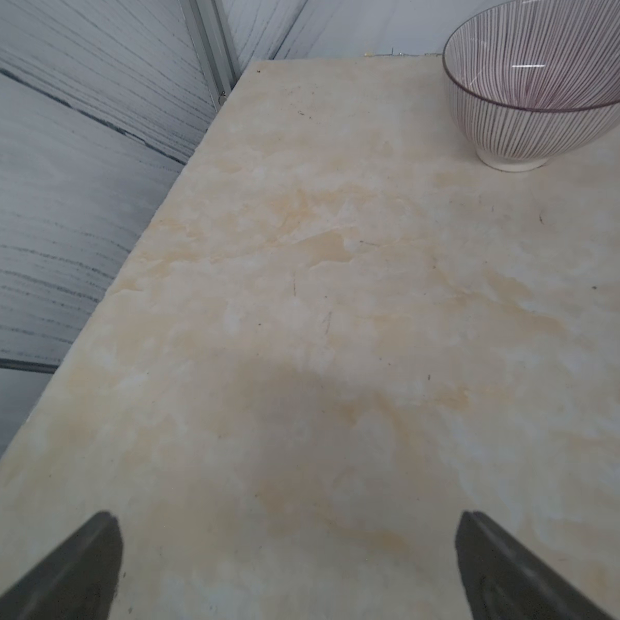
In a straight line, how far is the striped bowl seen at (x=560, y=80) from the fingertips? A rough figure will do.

about 30 cm

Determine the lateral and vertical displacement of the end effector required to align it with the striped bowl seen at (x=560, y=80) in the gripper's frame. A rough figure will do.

right: 19 cm, up: 12 cm

